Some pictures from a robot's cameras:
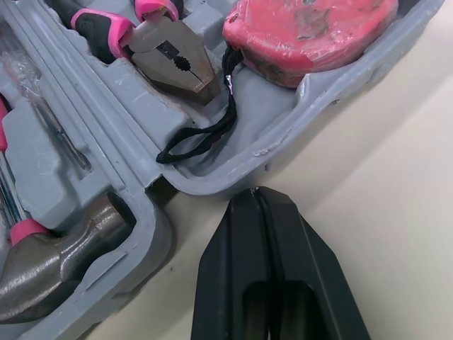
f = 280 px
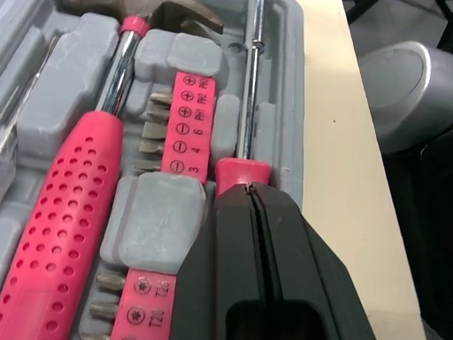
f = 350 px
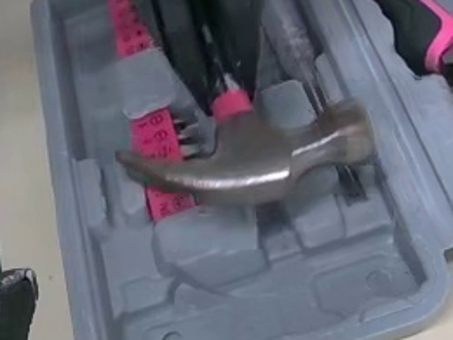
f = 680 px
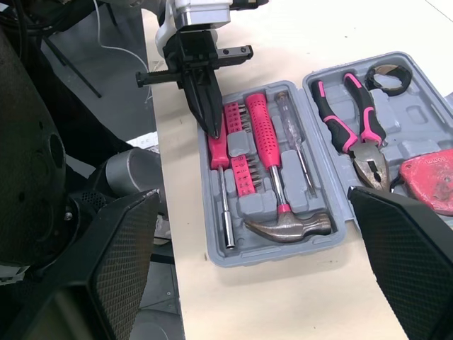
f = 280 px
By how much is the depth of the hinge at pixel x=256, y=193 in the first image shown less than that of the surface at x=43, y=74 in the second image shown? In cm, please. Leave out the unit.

3.0

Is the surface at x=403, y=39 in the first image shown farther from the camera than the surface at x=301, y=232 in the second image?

Yes

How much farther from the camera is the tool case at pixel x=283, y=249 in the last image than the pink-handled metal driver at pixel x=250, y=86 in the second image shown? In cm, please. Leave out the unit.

9.6

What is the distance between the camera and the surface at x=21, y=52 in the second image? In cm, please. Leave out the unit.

12.7

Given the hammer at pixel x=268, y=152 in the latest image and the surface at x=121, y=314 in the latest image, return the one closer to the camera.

surface at x=121, y=314 in the latest image

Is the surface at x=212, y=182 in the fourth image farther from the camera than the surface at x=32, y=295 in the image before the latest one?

Yes

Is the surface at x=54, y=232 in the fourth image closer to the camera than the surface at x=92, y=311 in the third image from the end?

No

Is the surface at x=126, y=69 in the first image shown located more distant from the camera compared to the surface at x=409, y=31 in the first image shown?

Yes

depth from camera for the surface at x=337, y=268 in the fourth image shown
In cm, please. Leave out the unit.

22.3

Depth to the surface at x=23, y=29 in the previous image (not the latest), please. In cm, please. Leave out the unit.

33.0

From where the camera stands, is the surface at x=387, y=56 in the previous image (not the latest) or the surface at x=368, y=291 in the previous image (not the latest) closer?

surface at x=368, y=291 in the previous image (not the latest)

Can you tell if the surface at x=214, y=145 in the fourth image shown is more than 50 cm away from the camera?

No

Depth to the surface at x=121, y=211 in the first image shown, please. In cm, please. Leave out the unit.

9.2

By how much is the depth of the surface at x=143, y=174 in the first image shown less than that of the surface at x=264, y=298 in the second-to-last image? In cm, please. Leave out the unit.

13.0

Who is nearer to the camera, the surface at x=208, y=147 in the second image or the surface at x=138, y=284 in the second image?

surface at x=138, y=284 in the second image

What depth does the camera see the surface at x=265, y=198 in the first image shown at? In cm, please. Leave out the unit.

8.2

